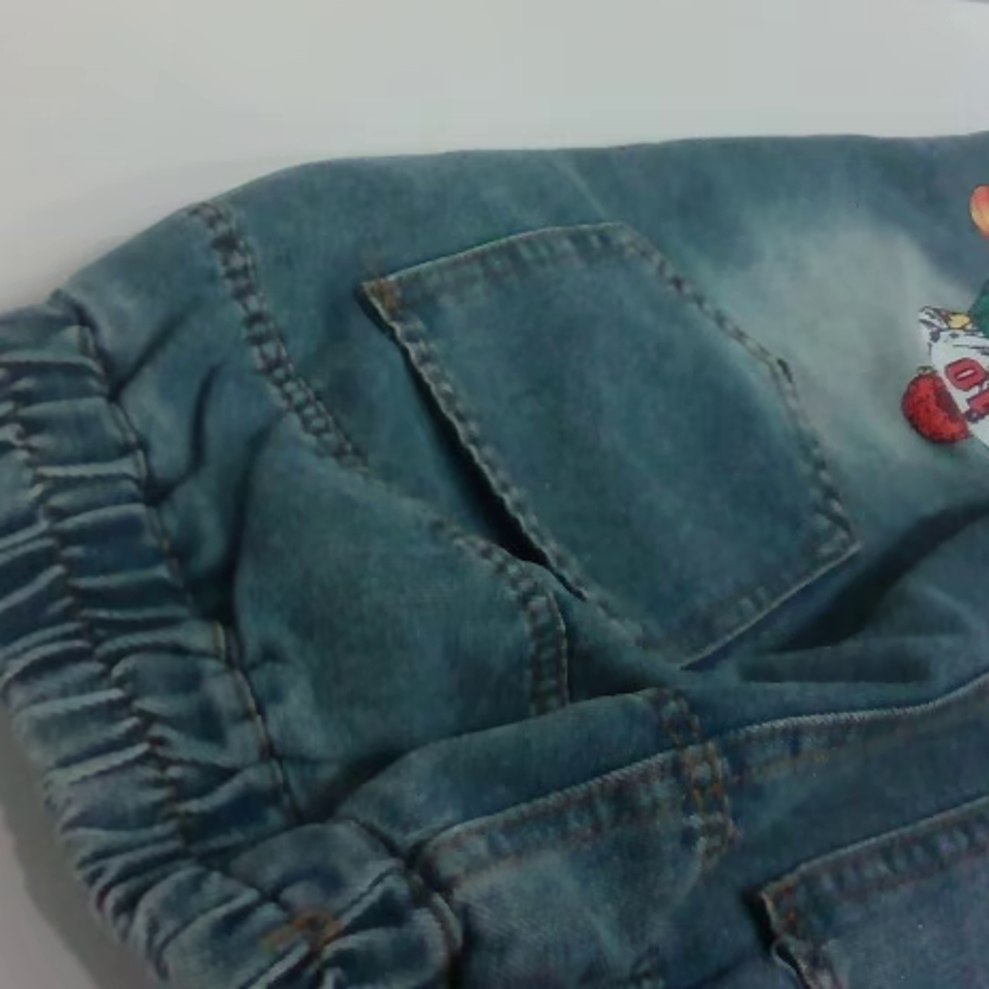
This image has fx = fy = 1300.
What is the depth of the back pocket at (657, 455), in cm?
36.0
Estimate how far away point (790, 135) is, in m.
0.49
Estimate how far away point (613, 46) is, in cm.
46.2
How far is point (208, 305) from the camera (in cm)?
30.4
